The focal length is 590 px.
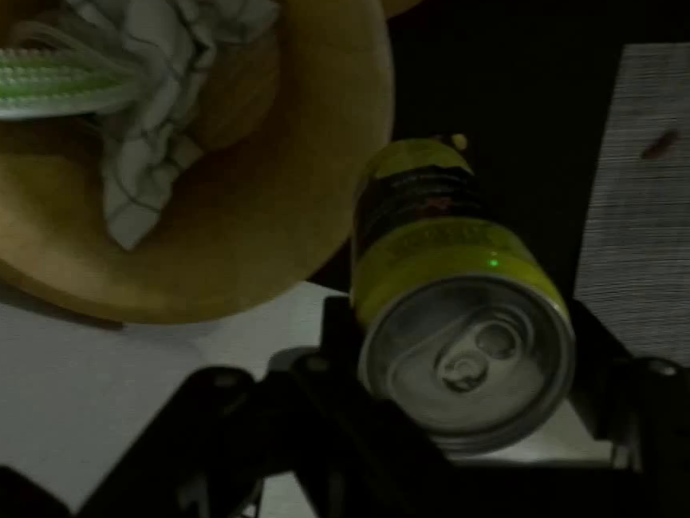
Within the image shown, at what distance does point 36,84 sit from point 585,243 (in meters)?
0.468

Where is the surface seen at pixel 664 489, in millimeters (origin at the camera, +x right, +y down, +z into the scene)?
(44, 31, 79)

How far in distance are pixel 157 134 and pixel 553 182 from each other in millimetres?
337

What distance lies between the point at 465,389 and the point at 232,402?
6.2 cm

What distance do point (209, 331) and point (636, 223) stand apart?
0.407 meters

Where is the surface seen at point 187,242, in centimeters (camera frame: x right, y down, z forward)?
(-11.9, -1.3, 43.9)

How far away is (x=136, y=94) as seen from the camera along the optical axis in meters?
0.391

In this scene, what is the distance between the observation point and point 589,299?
1.910 feet

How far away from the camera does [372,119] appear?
34.2 centimetres

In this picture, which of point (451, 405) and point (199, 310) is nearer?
point (451, 405)

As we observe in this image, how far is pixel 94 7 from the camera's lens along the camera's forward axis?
36.8 centimetres

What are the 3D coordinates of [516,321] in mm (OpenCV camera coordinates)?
(41, 15, 139)

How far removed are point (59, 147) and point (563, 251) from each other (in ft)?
1.451

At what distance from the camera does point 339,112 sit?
0.370m

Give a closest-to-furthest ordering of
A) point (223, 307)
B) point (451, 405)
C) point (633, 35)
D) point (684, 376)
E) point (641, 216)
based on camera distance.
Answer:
1. point (684, 376)
2. point (451, 405)
3. point (223, 307)
4. point (633, 35)
5. point (641, 216)

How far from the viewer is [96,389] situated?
537 mm

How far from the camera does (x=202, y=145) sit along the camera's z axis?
1.600 ft

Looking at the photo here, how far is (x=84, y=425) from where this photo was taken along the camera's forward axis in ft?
1.802

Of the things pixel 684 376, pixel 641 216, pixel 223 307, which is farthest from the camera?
pixel 641 216

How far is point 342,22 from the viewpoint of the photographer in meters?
0.335

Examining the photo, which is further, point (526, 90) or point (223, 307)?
point (526, 90)

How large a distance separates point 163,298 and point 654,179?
1.405ft
